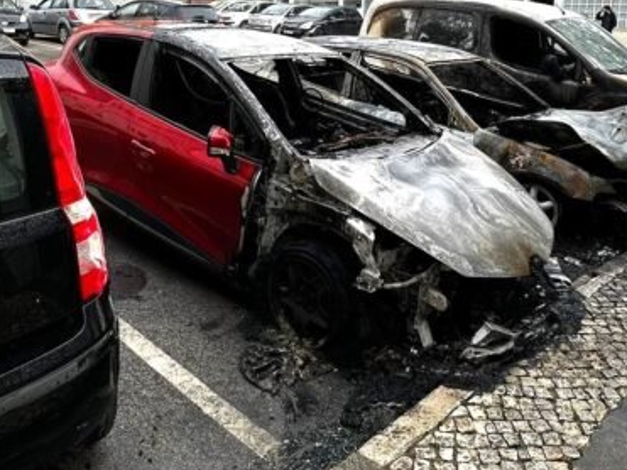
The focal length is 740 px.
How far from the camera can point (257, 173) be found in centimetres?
397

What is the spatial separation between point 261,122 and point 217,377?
1378mm

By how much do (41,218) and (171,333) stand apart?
1872 mm

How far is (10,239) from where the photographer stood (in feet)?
7.21

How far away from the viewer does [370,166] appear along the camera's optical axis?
13.0 ft

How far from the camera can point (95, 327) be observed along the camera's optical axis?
248 cm

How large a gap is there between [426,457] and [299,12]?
72.2 feet

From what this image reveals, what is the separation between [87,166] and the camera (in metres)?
5.15

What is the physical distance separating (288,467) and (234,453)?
0.23 m

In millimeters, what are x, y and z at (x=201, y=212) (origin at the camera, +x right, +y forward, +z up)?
(-648, 4261, 134)

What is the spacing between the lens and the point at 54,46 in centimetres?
2077

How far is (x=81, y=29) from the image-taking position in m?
5.53

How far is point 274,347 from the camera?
155 inches

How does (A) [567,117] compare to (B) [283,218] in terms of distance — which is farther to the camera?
(A) [567,117]

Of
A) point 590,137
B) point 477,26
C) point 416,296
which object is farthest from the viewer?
point 477,26

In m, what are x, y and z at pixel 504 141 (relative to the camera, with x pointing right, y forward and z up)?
(1.46, 5.70, 0.72)

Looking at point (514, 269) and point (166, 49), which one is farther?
point (166, 49)

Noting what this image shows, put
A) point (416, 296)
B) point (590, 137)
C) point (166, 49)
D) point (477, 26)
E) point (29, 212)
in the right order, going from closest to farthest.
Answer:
point (29, 212) → point (416, 296) → point (166, 49) → point (590, 137) → point (477, 26)

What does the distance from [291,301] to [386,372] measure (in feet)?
1.99

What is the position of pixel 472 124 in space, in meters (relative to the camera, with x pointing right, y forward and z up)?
(1.27, 5.93, 0.89)

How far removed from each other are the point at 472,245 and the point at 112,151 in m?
2.51

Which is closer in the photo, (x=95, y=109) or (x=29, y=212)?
(x=29, y=212)

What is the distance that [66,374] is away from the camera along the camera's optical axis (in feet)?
7.71
